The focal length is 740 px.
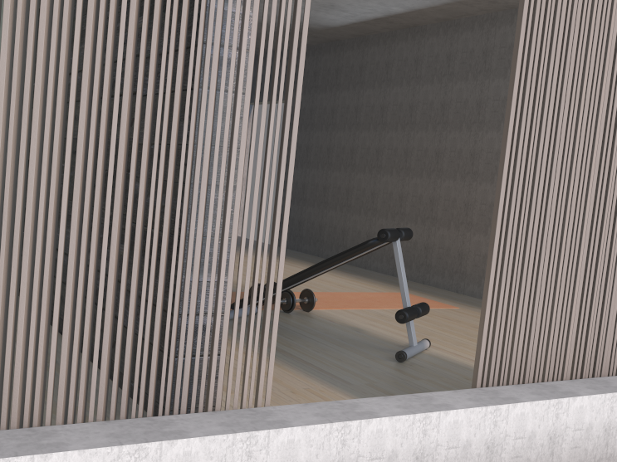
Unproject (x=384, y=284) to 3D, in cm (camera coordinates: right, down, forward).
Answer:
(76, 55, 749)

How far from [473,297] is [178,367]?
18.0 feet

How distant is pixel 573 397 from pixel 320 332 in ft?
7.15

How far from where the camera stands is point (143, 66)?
2.01 meters

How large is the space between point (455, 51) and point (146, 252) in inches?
244

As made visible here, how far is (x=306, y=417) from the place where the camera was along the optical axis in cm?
227

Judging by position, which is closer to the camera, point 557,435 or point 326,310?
point 557,435

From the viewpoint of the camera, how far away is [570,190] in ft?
9.97

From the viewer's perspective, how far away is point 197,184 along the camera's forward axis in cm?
213

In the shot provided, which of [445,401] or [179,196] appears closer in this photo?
[179,196]

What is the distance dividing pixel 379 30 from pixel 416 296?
335cm

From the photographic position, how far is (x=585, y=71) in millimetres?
3006

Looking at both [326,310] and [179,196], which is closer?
[179,196]

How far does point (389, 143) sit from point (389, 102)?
0.48 metres

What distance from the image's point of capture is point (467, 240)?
7372 millimetres

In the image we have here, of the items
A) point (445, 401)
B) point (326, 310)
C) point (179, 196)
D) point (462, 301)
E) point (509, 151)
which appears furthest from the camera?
point (462, 301)

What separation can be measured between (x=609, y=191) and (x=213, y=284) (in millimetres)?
1859

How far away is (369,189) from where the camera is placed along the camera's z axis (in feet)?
28.6

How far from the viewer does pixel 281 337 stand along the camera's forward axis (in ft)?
15.0

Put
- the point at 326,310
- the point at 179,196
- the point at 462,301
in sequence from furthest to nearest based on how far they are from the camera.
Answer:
the point at 462,301 → the point at 326,310 → the point at 179,196

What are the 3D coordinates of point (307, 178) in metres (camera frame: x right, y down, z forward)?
(-0.01, -0.70, 9.83)

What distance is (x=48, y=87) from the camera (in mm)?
1874

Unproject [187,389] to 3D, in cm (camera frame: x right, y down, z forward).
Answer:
(-36, 48, 219)
